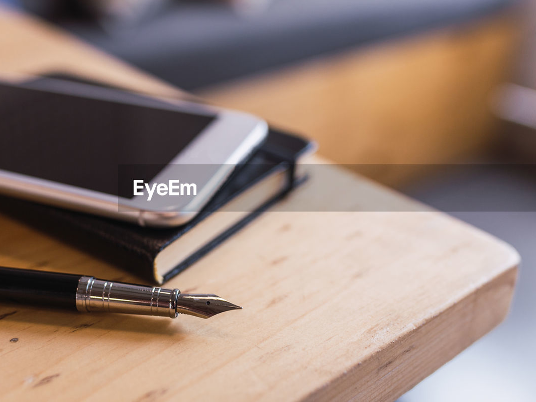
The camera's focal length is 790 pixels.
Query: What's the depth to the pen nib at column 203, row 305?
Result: approx. 22.3 cm
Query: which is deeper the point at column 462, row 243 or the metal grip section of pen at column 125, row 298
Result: the point at column 462, row 243
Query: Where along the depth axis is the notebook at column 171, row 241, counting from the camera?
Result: approx. 23.8 cm
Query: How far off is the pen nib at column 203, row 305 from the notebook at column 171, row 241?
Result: approx. 2.4 cm
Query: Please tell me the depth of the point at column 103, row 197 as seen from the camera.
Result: approx. 24.7 cm
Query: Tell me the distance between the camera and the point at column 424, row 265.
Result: approx. 25.0 cm
